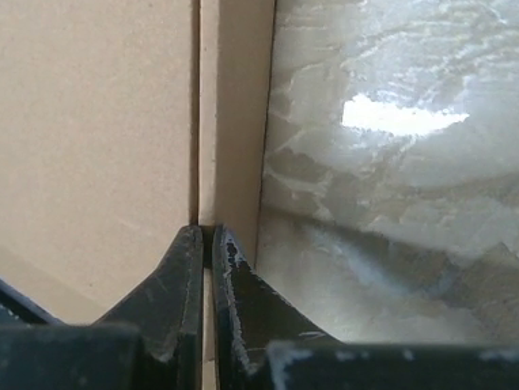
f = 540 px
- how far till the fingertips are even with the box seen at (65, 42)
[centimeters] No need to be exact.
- About 4 cm
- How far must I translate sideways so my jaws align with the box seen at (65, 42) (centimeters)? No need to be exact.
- 4 cm to the left
